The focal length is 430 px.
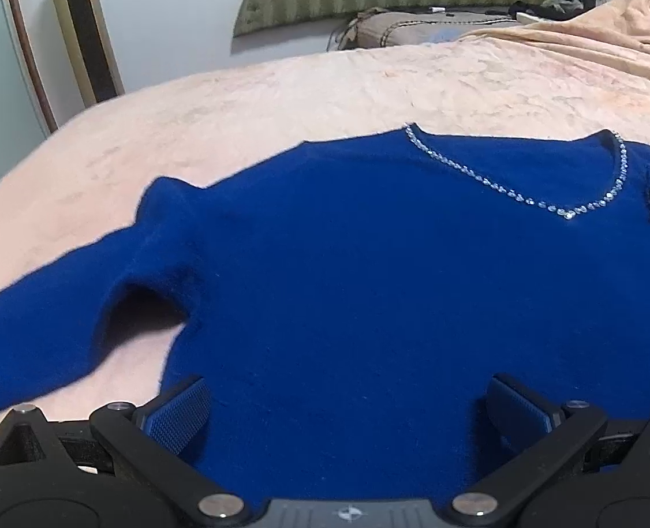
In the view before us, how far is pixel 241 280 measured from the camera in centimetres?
22.3

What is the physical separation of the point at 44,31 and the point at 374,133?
56.74 inches

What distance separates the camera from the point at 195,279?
21.9 cm

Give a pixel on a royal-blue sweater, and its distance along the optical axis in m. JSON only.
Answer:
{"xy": [354, 266], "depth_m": 0.219}

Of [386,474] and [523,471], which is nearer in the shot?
[523,471]

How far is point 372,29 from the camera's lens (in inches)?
43.47

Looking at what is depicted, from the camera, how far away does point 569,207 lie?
0.231 metres

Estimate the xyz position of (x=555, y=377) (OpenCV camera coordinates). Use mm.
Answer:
(93, 46, 153)

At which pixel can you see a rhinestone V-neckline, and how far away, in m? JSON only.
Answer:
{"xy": [568, 212], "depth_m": 0.227}

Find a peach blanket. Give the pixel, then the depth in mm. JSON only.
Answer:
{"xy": [643, 53], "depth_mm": 459}

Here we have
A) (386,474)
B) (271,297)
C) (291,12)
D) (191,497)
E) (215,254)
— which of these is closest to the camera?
(191,497)

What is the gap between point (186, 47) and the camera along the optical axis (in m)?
1.287

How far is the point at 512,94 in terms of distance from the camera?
0.419 m

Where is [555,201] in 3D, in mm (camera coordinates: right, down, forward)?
(141, -39, 238)

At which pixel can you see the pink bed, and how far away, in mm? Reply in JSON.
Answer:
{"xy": [297, 88], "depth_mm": 519}

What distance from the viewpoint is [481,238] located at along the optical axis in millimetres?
219

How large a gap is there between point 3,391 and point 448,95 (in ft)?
1.533

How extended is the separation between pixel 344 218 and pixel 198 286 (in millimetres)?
93

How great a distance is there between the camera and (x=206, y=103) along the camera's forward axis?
0.535 metres

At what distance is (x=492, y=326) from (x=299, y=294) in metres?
0.092

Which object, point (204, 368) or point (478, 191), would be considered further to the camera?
point (478, 191)
